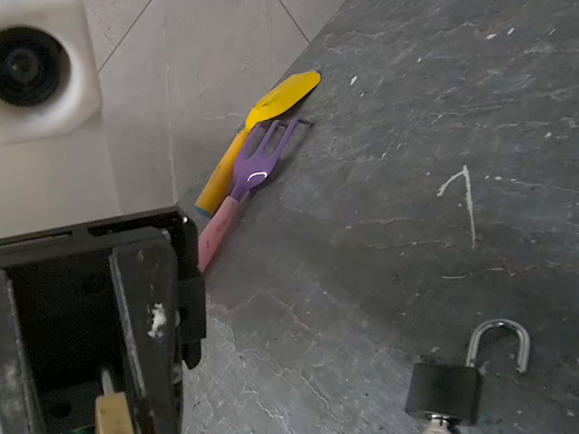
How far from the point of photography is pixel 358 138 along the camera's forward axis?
485 mm

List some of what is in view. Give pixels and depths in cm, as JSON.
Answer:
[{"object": "black padlock", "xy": [444, 394], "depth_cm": 27.4}]

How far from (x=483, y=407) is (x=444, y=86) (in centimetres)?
26.5

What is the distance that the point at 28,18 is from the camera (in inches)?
3.80

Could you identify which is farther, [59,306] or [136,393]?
[59,306]

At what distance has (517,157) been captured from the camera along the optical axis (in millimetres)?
366

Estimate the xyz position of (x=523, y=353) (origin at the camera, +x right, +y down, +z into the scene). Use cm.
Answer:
(11.4, 6.8, 27.7)

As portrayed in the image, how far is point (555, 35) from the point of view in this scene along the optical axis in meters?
0.415

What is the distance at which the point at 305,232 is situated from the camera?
0.445 meters

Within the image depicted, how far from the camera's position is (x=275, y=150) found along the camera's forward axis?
0.533 m

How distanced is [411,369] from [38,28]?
0.274 m

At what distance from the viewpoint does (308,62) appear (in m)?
0.648

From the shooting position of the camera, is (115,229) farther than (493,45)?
No

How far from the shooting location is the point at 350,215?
1.394ft

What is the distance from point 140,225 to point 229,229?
0.367 meters

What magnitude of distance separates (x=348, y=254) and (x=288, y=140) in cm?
18.4

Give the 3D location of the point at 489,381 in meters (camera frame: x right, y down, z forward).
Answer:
(0.101, 0.084, 0.279)

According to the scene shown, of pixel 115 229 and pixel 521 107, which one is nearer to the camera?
pixel 115 229
